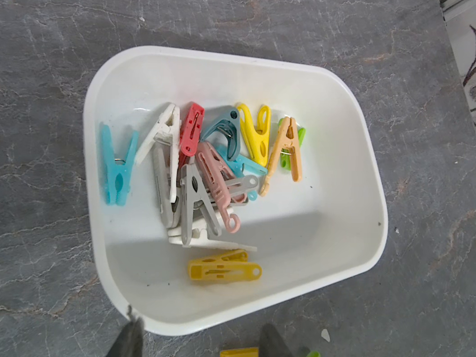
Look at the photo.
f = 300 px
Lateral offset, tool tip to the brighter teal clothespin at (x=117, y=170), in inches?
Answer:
Roughly 2.3 in to the left.
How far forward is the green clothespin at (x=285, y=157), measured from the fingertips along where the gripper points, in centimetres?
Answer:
Approx. 20.8 cm.
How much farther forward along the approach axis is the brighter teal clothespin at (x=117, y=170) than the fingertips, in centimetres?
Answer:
Something like 13.0 cm.
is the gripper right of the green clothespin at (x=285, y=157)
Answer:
no
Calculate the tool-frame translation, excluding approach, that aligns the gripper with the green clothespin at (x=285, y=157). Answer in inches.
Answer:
You'd move 3.4 in to the right and 1.6 in down.
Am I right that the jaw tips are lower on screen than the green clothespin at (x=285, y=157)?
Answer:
Yes.
